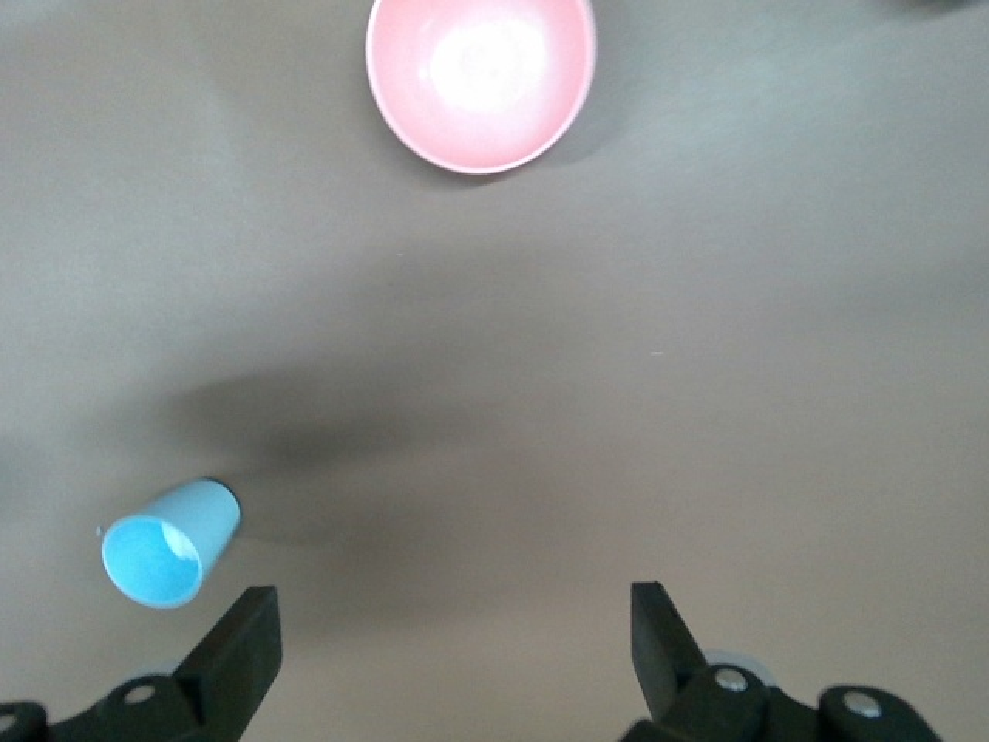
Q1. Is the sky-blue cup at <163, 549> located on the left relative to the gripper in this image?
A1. Yes.

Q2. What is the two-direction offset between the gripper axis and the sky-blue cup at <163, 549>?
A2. Left by 258 millimeters; down by 119 millimeters.

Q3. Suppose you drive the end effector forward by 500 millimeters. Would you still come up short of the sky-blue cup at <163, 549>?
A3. No.

